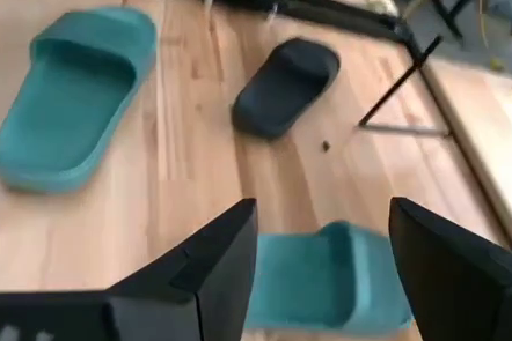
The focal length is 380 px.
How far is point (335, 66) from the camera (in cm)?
60.3
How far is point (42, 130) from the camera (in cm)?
33.9
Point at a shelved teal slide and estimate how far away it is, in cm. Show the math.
Position in the image: (94, 49)
Edge pixels: (27, 75), (118, 121)
Apparent size = √((118 − 27)² + (121 − 75)²) = 102 px
Physical size ≈ 9.4 cm
Distance from the camera = focal length × physical size ÷ apparent size = 380 × 9.4 ÷ 102 = 35.0 cm
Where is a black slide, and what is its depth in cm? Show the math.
Position in the image: (294, 76)
Edge pixels: (260, 68), (305, 108)
Apparent size = √((305 − 260)² + (108 − 68)²) = 60 px
Physical size ≈ 8.3 cm
Distance from the camera = focal length × physical size ÷ apparent size = 380 × 8.3 ÷ 60 = 52.6 cm
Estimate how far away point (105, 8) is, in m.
0.437
